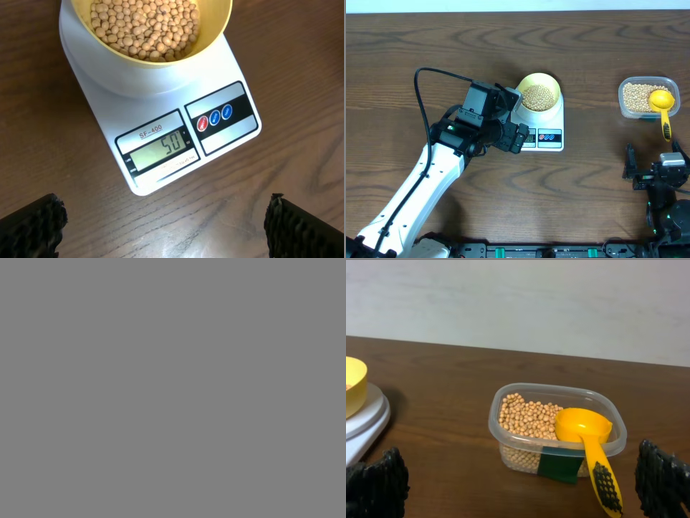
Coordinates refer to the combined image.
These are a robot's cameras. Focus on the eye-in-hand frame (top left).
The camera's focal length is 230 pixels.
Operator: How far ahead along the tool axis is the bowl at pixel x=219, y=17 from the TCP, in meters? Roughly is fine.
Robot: Something like 0.14 meters.
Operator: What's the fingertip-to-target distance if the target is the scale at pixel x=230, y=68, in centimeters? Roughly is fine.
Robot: 19 centimeters away.
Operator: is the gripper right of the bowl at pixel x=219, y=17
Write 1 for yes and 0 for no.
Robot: 0
